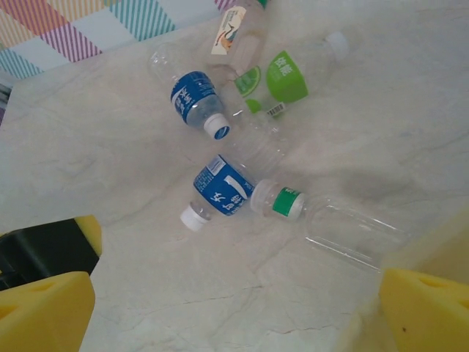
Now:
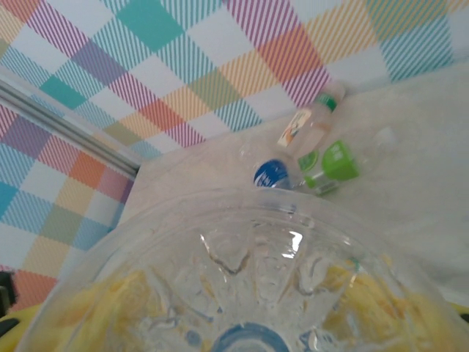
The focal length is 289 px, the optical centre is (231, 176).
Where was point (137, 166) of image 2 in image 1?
[8, 89]
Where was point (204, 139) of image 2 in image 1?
[100, 51]
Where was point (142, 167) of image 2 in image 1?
[15, 90]
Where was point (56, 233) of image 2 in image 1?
out of view
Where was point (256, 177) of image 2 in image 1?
[173, 94]
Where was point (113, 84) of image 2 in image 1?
out of view
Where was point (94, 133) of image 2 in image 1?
out of view
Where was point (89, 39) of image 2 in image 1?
out of view
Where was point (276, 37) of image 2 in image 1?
out of view
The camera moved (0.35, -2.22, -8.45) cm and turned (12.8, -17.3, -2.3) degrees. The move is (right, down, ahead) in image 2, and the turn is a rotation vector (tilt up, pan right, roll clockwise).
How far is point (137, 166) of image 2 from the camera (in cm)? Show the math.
In image 1: (8, 89)
Lens distortion: small
Without the rotation = (8, 89) rotated by (-12.8, 17.3, 2.3) degrees = (131, 159)
Shift in y = 159 − 166 = -7 px, too small to triangulate
Estimated depth ≈ 95.4 cm
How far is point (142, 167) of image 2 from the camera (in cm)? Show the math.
In image 1: (15, 90)
Lens distortion: small
Without the rotation = (15, 90) rotated by (-12.8, 17.3, 2.3) degrees = (136, 159)
Shift in y = 159 − 167 = -8 px, too small to triangulate
Estimated depth ≈ 90.4 cm
